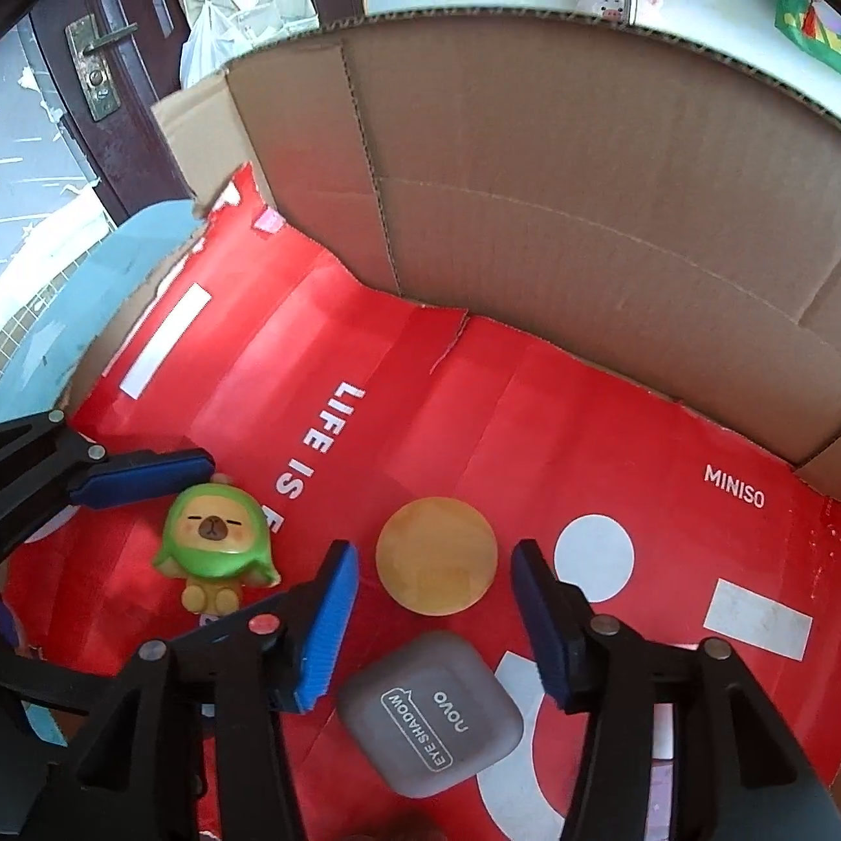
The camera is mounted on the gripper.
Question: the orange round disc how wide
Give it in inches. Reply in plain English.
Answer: Approximately 1.5 inches.

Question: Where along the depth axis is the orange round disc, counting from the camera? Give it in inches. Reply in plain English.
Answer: Somewhere near 4.7 inches.

